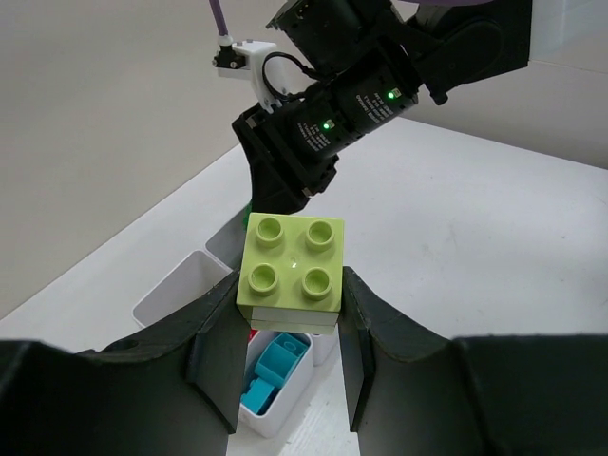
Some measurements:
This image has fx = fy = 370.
Is the surface at x=317, y=109 or is the surface at x=112, y=179 the farther one from the camera?

the surface at x=112, y=179

Is the surface at x=285, y=80 nearer the camera than the surface at x=209, y=54, or is it the reverse?

the surface at x=285, y=80

does the surface at x=451, y=117 sit further than 500 mm away from the lens

yes

